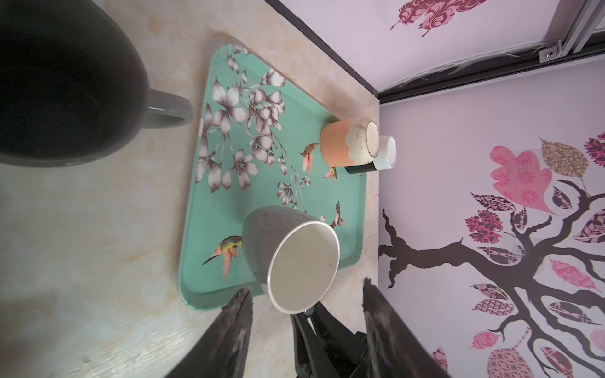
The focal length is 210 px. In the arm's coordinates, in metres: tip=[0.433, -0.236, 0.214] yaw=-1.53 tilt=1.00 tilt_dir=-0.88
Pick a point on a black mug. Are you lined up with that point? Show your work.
Black mug: at (78, 101)
Spot straight below the gripper: (157, 242)
Error right in the picture: about -0.062 m
Error up in the picture: about 0.118 m
Picture right, in the arm's axes = (cos(yaw), sin(yaw)) = (cos(-1.53), sin(-1.53)) = (0.041, -0.999)
Picture up, in the arm's axes = (-sin(yaw), cos(yaw)) = (0.999, 0.041)
Move = error right * picture right + error up * picture up = -0.062 * (0.041, -0.999) + 0.118 * (0.999, 0.041) = (0.115, 0.067) m
Target = tip + move = (0.433, -0.236) + (0.115, 0.067) = (0.548, -0.169) m
Length of the move = sqrt(0.115^2 + 0.067^2) = 0.133 m
Lined up (within 0.02 m)? 0.133 >= 0.02, so no
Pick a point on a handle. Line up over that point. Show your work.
Handle: at (171, 109)
Spot straight below the gripper: (157, 242)
Error right in the picture: about -0.026 m (measured in the arm's xy plane; from this camera angle, the point appears right of the landing spot)
Error up in the picture: about 0.098 m
Picture right, in the arm's axes = (cos(yaw), sin(yaw)) = (cos(-1.53), sin(-1.53)) = (0.041, -0.999)
Picture up, in the arm's axes = (-sin(yaw), cos(yaw)) = (0.999, 0.041)
Move = error right * picture right + error up * picture up = -0.026 * (0.041, -0.999) + 0.098 * (0.999, 0.041) = (0.097, 0.030) m
Target = tip + move = (0.433, -0.236) + (0.097, 0.030) = (0.530, -0.206) m
Length of the move = sqrt(0.097^2 + 0.030^2) = 0.102 m
Lined up already (within 0.02 m)? 0.102 >= 0.02, so no
